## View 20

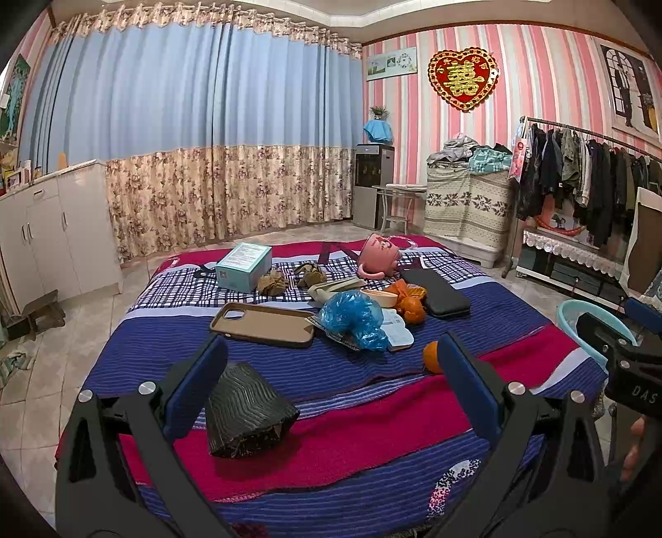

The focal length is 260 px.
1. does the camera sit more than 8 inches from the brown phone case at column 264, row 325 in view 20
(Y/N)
Y
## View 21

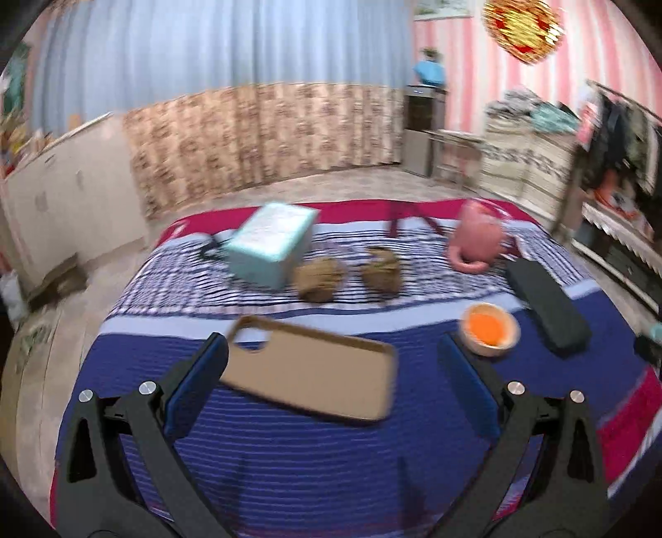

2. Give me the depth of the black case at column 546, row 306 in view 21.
It's roughly 8.6 inches from the lens.
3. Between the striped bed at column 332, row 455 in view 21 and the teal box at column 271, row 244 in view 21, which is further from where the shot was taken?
The teal box is further.
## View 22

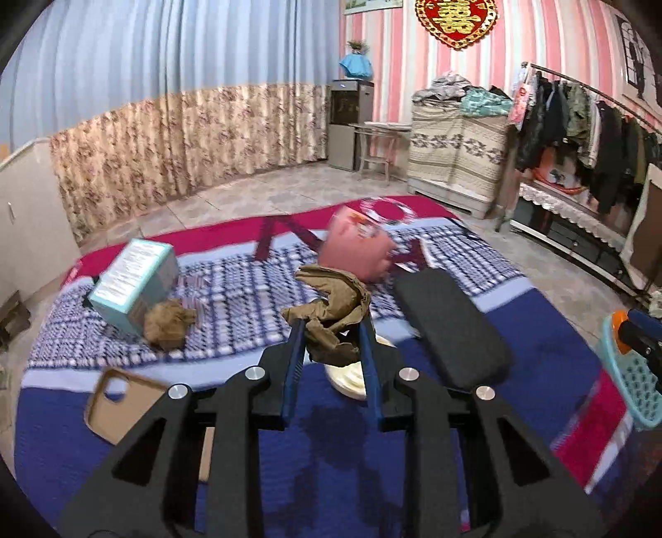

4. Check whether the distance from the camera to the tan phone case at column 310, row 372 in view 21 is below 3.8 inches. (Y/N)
N
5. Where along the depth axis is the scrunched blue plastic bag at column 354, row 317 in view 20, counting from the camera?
It's about 11.9 inches away.
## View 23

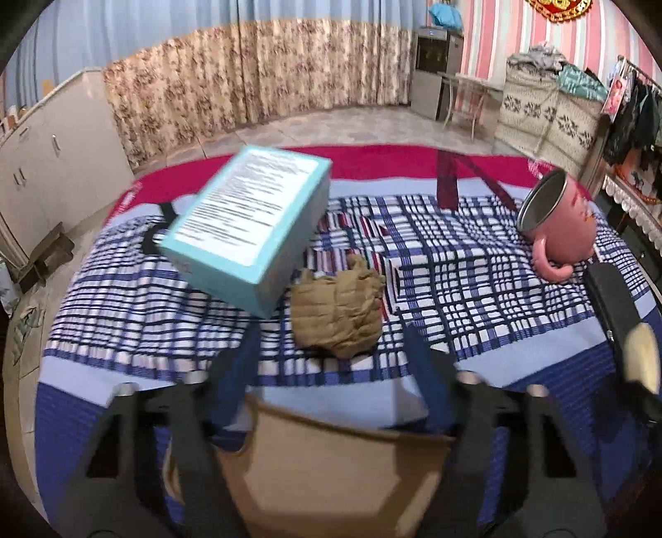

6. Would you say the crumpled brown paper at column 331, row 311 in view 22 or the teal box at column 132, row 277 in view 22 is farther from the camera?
The teal box sits farther back.
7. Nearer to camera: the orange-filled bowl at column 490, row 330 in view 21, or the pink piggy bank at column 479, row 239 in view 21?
The orange-filled bowl is in front.
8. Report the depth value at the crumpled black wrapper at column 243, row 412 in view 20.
It's roughly 6.7 inches from the lens.
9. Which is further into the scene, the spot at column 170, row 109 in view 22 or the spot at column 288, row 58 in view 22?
The spot at column 288, row 58 in view 22 is deeper.
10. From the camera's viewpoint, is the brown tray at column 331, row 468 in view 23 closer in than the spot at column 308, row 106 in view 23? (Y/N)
Y
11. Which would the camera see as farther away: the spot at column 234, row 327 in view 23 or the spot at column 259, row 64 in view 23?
The spot at column 259, row 64 in view 23, by depth.
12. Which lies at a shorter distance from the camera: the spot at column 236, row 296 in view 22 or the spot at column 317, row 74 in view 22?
It looks like the spot at column 236, row 296 in view 22 is nearer.
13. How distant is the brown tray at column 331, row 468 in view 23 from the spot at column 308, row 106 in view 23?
Estimated: 98.2 inches.
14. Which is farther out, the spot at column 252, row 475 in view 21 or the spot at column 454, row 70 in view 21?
That would be the spot at column 454, row 70 in view 21.
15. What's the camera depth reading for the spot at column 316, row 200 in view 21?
Estimated at 75.8 inches.
